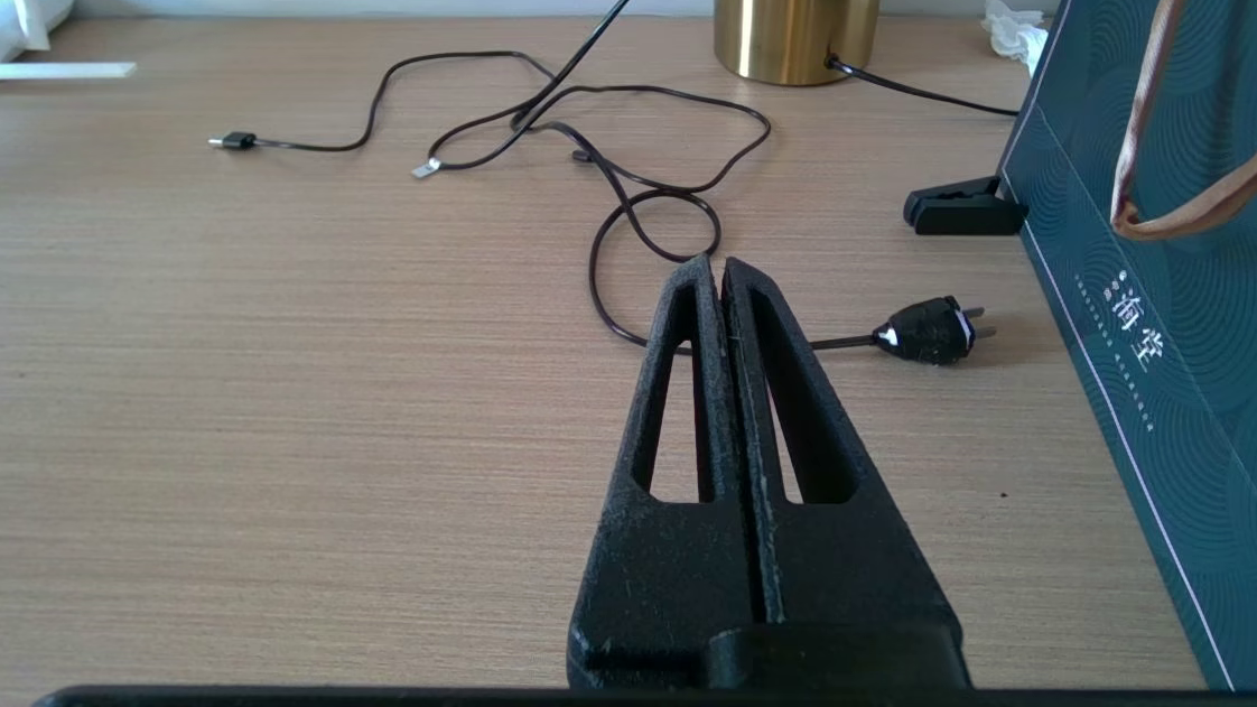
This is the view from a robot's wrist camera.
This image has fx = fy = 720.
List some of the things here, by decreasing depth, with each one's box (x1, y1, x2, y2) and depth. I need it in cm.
black cable: [531, 85, 772, 347], 43.7 cm
black plastic clip: [904, 176, 1028, 235], 37.5 cm
black power plug: [873, 296, 996, 365], 31.5 cm

